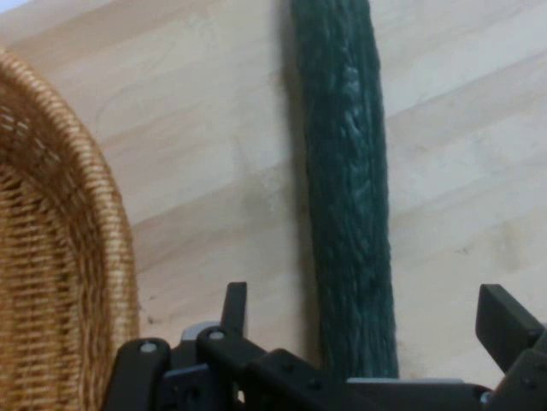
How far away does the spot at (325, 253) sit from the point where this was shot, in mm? roughly 230 millimeters
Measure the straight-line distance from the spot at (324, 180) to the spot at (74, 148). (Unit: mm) roughly 105 millimeters
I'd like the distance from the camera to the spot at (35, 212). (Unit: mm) roughly 263 millimeters
